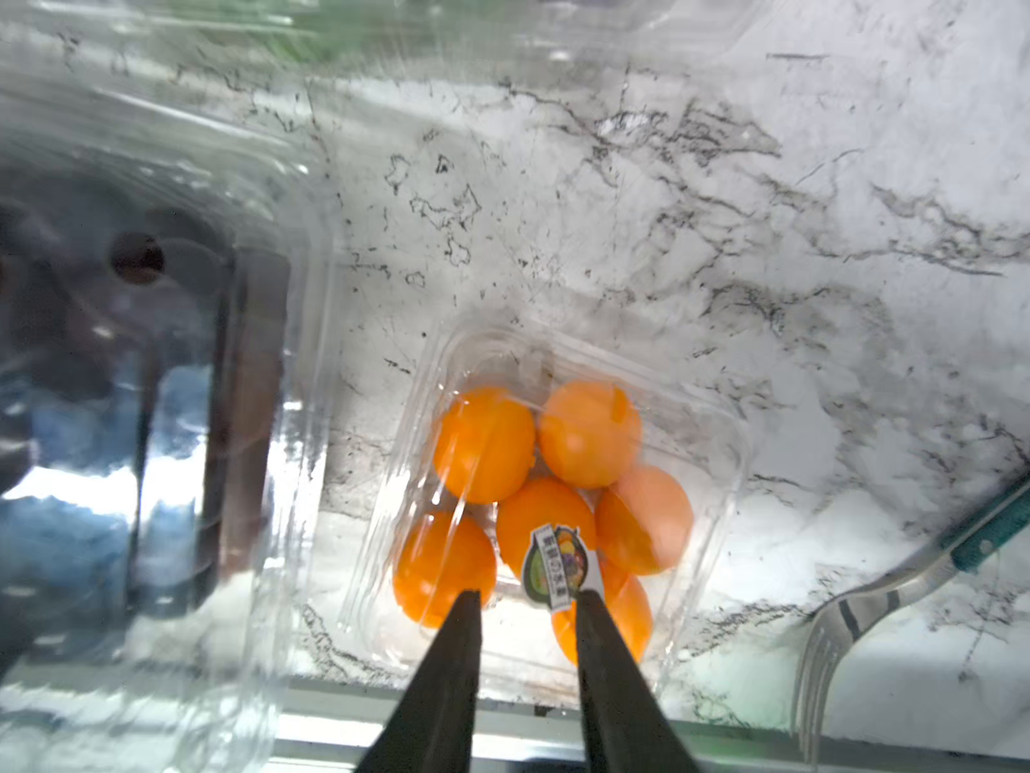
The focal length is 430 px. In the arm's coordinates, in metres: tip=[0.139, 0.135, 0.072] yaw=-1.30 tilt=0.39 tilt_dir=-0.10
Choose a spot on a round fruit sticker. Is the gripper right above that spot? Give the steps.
Round fruit sticker: at (561, 565)
Spot straight below the gripper: (514, 534)
Error right in the image ≈ 0.015 m
Error up in the image ≈ -0.007 m
Image right, in the arm's axes = (cos(yaw), sin(yaw)) = (cos(-1.30), sin(-1.30)) = (0.267, -0.964)
Image up, in the arm's axes = (-sin(yaw), cos(yaw)) = (0.964, 0.267)
Move = error right × image right + error up × image up = 0.015 × (0.267, -0.964) + (-0.007) × (0.964, 0.267) = (-0.003, -0.016) m
Goal = tip + move = (0.139, 0.135) + (-0.003, -0.016) = (0.136, 0.119) m
Distance to move = √((-0.003)² + (-0.016)²) = 0.016 m
Lined up (within 0.02 m)? 0.016 < 0.02, so yes
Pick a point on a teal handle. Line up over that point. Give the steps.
Teal handle: at (982, 543)
Spot straight below the gripper: (514, 534)
Error right in the image ≈ 0.206 m
Error up in the image ≈ -0.024 m
Image right, in the arm's axes = (cos(yaw), sin(yaw)) = (cos(-1.30), sin(-1.30)) = (0.267, -0.964)
Image up, in the arm's axes = (-sin(yaw), cos(yaw)) = (0.964, 0.267)
Move = error right × image right + error up × image up = 0.206 × (0.267, -0.964) + (-0.024) × (0.964, 0.267) = (0.032, -0.205) m
Goal = tip + move = (0.139, 0.135) + (0.032, -0.205) = (0.171, -0.070) m
Distance to move = √(0.032² + (-0.205)²) = 0.207 m
Already lined up (within 0.02 m)? 0.207 ≥ 0.02, so no
